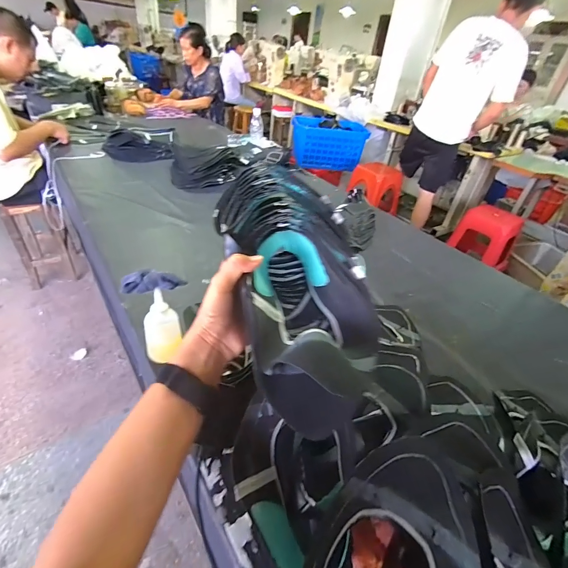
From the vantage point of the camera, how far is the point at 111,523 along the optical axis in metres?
0.242

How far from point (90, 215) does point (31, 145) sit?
0.613 metres

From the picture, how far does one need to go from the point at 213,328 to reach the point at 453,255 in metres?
1.022

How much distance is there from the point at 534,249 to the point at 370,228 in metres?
1.723

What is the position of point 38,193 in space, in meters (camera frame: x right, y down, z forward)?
(-1.125, -0.413, 1.449)

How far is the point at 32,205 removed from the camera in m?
1.499

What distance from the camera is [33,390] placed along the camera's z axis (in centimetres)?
121.7

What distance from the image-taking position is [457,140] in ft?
6.420

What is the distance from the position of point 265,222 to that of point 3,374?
147.8 centimetres

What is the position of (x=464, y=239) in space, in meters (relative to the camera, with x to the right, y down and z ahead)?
(1.174, -0.289, 2.058)

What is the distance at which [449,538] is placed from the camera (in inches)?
11.77

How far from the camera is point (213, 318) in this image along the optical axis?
339mm

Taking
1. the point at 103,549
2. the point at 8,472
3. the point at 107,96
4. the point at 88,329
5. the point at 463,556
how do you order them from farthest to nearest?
the point at 107,96 → the point at 88,329 → the point at 8,472 → the point at 463,556 → the point at 103,549

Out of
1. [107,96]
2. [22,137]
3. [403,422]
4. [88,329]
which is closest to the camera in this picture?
[403,422]

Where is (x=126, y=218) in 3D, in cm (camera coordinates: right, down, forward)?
(-52.0, -21.7, 104.1)

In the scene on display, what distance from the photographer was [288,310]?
16.33 inches

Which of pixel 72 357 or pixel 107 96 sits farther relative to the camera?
pixel 107 96

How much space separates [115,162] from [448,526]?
1616 mm

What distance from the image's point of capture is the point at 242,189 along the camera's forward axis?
1.500ft

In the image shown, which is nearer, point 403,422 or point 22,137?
point 403,422

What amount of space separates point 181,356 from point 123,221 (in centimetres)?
85.7

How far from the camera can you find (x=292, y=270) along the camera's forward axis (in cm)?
45.5
